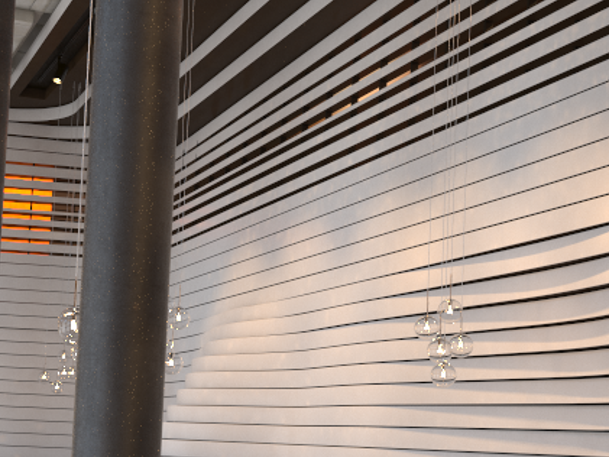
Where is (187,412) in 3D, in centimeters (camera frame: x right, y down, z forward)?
(-121, 190, 1302)

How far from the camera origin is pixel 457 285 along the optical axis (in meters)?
9.87

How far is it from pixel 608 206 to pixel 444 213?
2060mm

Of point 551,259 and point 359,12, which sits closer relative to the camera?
point 551,259

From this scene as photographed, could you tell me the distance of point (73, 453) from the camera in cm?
521

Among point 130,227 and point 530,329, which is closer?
point 130,227

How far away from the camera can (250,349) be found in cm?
1292

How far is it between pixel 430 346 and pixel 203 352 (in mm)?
6414

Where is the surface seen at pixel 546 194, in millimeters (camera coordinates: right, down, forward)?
(1610, -219, 8646)

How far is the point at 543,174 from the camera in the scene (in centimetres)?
871

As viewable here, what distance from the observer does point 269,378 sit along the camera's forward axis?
12.5m

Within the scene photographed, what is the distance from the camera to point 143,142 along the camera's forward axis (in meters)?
5.34

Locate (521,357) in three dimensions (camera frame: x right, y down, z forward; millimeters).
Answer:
(1573, 944, 9290)

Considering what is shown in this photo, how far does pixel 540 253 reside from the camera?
28.6 feet

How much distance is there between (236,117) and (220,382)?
3.57 metres

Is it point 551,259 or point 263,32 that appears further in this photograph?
point 263,32

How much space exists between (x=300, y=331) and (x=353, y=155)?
1.88m

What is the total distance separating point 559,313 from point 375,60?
12.0ft

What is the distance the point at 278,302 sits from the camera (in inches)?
504

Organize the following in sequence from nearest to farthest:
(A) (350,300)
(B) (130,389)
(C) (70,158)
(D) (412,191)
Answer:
(B) (130,389)
(D) (412,191)
(A) (350,300)
(C) (70,158)

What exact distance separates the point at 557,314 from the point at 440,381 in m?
1.02

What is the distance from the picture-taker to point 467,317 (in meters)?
9.71

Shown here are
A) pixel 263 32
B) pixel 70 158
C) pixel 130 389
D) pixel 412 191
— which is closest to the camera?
pixel 130 389
